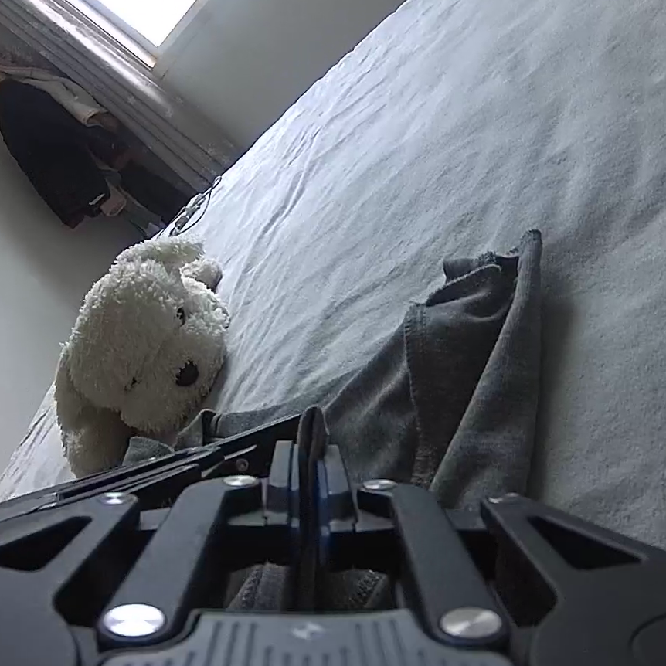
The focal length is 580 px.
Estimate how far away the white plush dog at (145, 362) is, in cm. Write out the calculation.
Real size ≈ 11.5 cm
Endpoints: (72, 331), (209, 390)
Size in the image = sqrt((209 - 72)^2 + (390 - 331)^2) = 149 px
Distance = focal length * real size / size in the image = 580 * 11.5 / 149 = 44.8 cm
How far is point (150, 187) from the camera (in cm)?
250.5
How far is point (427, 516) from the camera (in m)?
0.085
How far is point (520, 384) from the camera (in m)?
0.165
